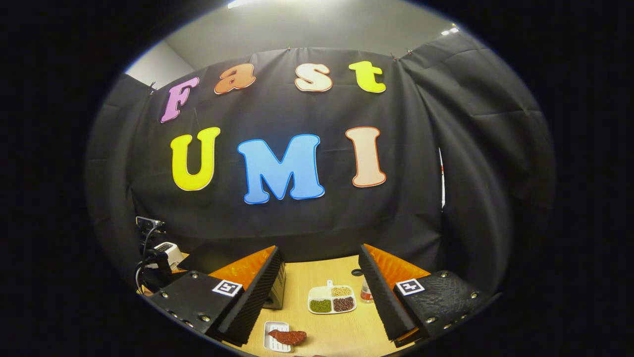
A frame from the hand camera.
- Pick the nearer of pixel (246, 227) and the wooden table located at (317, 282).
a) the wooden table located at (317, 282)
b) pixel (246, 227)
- a) the wooden table located at (317, 282)
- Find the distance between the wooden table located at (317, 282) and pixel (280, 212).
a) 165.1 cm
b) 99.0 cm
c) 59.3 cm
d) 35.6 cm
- d) 35.6 cm
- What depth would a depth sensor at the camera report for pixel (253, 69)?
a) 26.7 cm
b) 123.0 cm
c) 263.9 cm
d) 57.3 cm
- d) 57.3 cm
